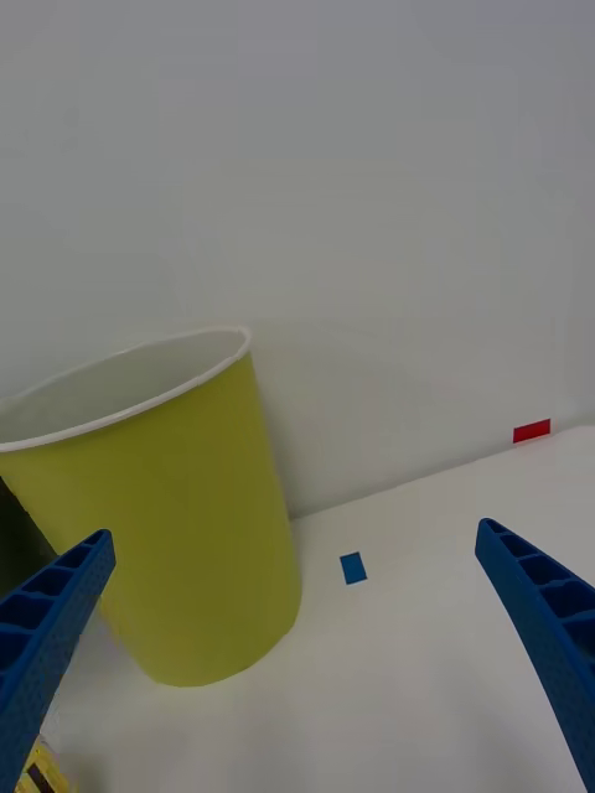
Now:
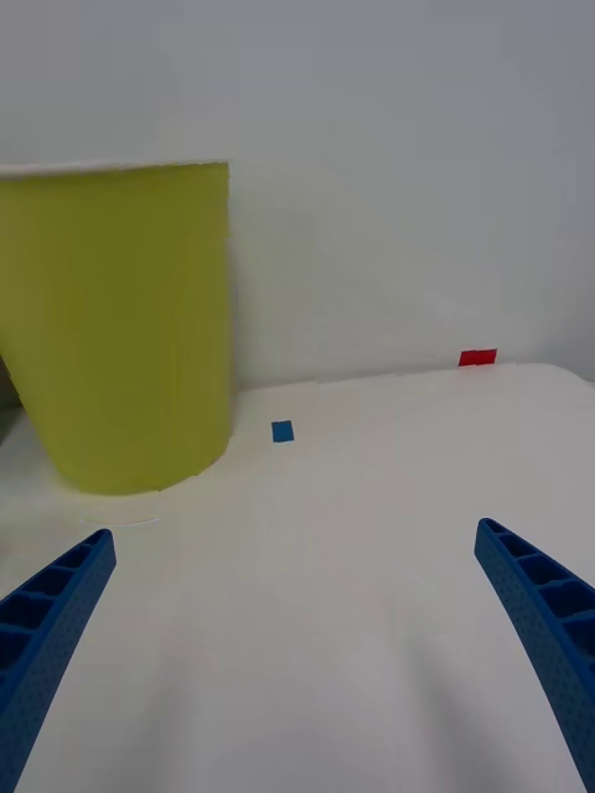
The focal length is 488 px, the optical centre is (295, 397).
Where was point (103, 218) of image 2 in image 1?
[146, 455]
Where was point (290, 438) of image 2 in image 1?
[362, 576]
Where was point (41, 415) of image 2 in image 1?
[118, 622]
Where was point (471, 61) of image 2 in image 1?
[457, 167]
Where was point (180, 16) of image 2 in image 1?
[174, 207]
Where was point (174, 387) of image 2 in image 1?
[241, 573]
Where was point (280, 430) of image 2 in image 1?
[350, 566]
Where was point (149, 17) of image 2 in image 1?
[147, 216]
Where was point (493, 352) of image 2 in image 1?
[547, 422]
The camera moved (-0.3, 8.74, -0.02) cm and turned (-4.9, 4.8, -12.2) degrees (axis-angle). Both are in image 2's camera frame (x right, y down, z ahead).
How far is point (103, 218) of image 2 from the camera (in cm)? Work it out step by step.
Match in image 1: (146, 455)
Lens distortion: small
Corrected for the turn = (146, 455) rotated by (4.9, -4.8, 12.2) degrees = (96, 376)
Shift in y = 376 - 218 = 158 px
Pixels from centre = 376 - 397 = -21 px
Depth = (focal length * move down - pixels from centre * move ahead) / shift = (488 * 8.74 - (-21) * (-0.02)) / 158 = (4265.12 - 0.42) / 158 = 4264.7 / 158 = 27.0 cm
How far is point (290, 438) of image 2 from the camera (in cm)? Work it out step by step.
Match in image 1: (362, 576)
Lens distortion: small
Corrected for the turn = (362, 576) rotated by (4.9, -4.8, 12.2) degrees = (286, 535)
Shift in y = 535 - 438 = 97 px
Pixels from centre = 535 - 397 = 138 px
Depth = (focal length * move down - pixels from centre * move ahead) / shift = (488 * 8.74 - 138 * (-0.02)) / 97 = (4265.12 - (-2.76)) / 97 = 4267.88 / 97 = 44.0 cm
